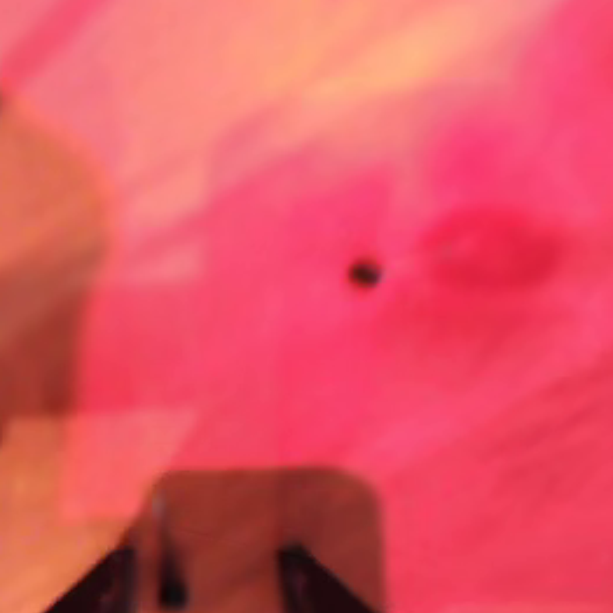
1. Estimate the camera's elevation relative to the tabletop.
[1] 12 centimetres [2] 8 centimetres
[1]
